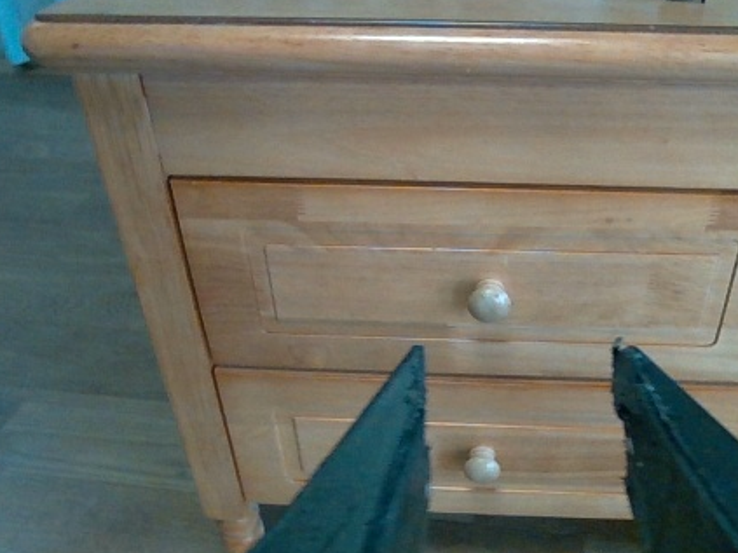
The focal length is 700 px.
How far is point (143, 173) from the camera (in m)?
0.38
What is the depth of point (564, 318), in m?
0.42
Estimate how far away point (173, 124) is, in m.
0.36
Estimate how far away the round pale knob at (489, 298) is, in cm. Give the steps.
Actual size ≈ 2.5 cm
Opposite edges: (489, 278), (489, 321)
Size in pixels = 321 - 278 = 43 px
Distance from the camera = focal length * actual size / size in pixels = 700 * 2.5 / 43 = 40.7 cm
